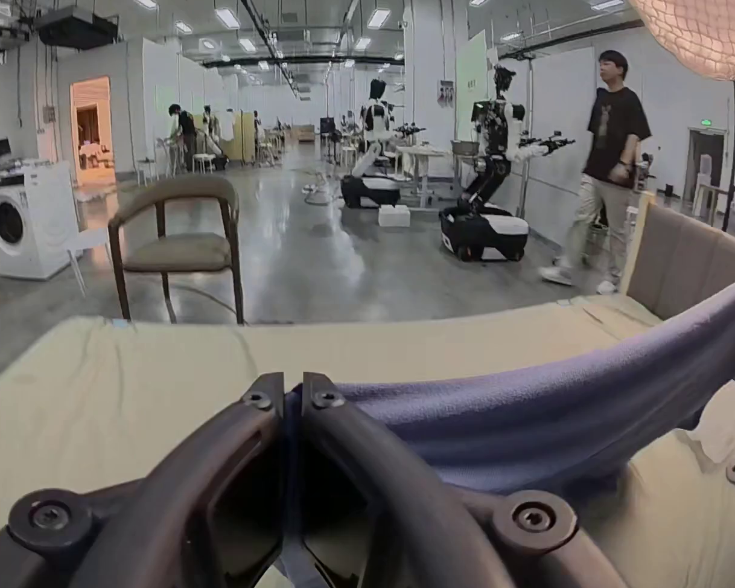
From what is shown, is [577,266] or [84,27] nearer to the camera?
[577,266]

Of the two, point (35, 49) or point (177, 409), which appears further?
point (35, 49)

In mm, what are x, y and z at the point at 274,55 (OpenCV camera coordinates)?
(-1800, -5041, 5830)

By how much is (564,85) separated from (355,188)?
8.301 ft

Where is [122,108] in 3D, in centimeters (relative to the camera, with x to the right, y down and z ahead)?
(-474.0, -354.8, 479.6)

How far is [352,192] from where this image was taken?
153.77 inches

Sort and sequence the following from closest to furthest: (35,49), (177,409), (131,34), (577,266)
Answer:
(177,409)
(577,266)
(35,49)
(131,34)

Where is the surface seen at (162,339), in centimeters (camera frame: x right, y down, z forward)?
(-52.8, 14.1, 79.2)

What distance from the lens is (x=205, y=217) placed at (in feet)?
12.149

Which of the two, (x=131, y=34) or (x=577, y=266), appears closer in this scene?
(x=577, y=266)

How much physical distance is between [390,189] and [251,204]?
1.824 meters

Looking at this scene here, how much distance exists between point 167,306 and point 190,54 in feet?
24.444

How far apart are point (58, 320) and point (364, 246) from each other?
2.389 meters

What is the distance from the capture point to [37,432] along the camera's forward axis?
1.406ft

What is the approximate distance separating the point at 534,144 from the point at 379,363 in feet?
7.607

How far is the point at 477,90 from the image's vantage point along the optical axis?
11.017 ft

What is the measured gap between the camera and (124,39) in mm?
4231

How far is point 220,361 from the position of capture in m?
0.759

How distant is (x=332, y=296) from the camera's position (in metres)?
2.118

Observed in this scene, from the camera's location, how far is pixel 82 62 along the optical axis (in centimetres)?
407.9

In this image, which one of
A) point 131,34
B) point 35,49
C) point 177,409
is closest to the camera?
point 177,409

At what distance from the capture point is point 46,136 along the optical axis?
4206 millimetres

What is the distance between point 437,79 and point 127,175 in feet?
20.791
